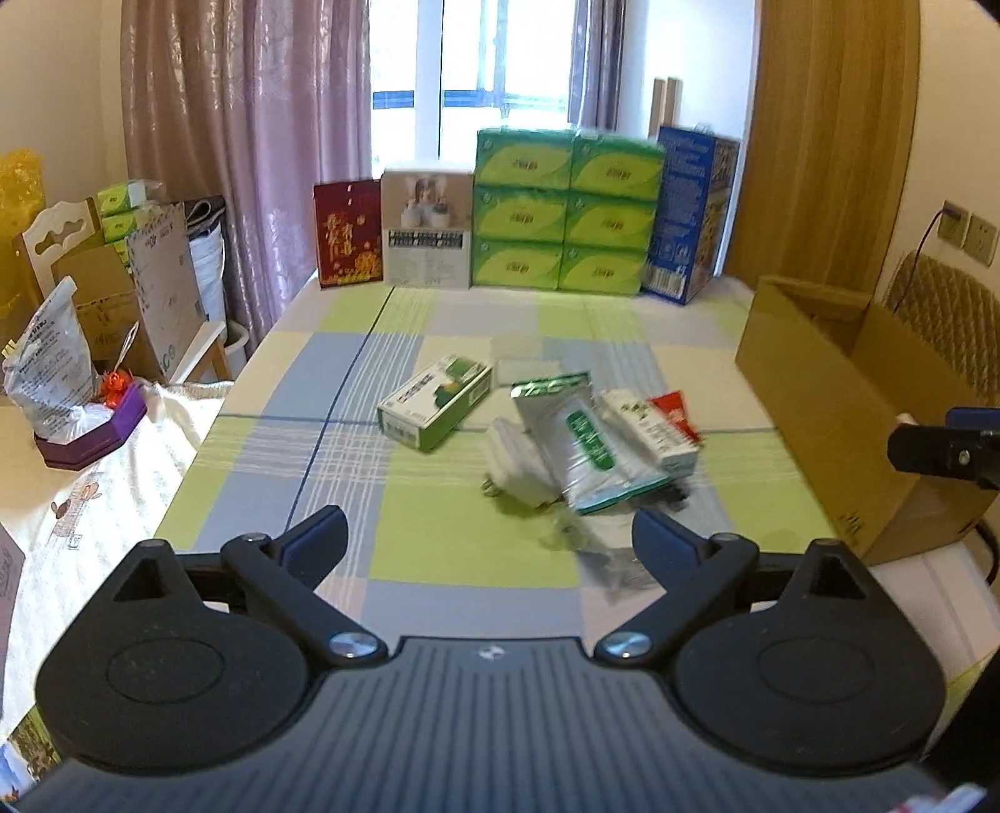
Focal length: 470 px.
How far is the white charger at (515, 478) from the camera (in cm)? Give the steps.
Physical size ~ 6.9 cm
Opposite edges: (487, 428), (531, 507)
Size in the image = sqrt((531 - 487)**2 + (507 - 428)**2) = 90 px
Distance = focal length * physical size / size in the image = 470 * 6.9 / 90 = 36.0 cm
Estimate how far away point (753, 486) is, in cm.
38.9
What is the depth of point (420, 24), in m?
1.252
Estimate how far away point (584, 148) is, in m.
0.559
